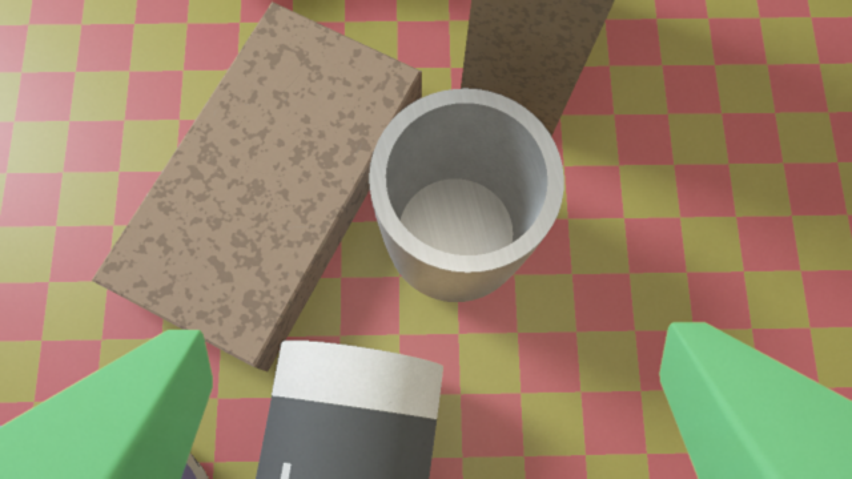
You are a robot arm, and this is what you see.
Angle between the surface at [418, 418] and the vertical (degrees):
38
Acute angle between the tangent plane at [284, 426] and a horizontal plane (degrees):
43
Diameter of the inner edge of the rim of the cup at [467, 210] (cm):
4.3
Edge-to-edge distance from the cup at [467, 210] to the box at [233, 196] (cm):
0.9
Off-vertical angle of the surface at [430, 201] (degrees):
90
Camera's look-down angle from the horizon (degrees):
75
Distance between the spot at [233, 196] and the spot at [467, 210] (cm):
7.8
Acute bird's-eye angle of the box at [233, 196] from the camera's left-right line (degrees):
63
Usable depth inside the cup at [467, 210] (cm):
5.5
